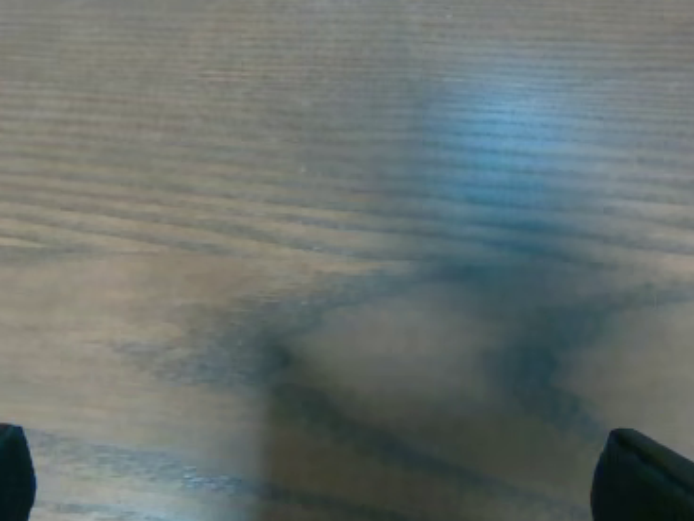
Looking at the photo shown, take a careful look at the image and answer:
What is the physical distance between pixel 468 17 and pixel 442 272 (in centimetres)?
11.3

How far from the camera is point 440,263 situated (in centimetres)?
21.3

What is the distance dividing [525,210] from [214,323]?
11.5 cm

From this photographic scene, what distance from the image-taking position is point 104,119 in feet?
0.793

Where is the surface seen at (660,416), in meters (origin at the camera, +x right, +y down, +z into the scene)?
(0.094, 0.047, 0.192)

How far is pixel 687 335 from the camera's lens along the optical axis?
200mm

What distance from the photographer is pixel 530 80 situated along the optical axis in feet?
0.783

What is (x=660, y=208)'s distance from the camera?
0.216 m

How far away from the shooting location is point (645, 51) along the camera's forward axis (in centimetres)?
24.1

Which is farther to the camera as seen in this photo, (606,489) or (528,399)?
(528,399)

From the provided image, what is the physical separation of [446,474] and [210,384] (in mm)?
79

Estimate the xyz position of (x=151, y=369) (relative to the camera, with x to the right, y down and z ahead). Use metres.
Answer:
(-0.066, 0.036, 0.203)

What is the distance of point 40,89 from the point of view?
24.9 cm

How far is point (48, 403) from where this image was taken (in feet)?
0.657

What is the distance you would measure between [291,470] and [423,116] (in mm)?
136

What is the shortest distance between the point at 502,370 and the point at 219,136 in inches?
5.30

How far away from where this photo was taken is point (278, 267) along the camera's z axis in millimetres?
215

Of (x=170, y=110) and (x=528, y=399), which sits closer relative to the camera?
(x=528, y=399)

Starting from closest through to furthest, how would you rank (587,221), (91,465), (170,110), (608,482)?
(608,482)
(91,465)
(587,221)
(170,110)

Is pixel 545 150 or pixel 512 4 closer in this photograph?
pixel 545 150

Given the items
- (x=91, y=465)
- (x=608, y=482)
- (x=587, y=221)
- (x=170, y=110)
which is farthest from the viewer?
(x=170, y=110)

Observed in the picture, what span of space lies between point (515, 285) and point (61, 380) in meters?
0.157

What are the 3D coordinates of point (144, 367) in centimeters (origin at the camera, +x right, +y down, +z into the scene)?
(-6.9, 3.6, 20.4)
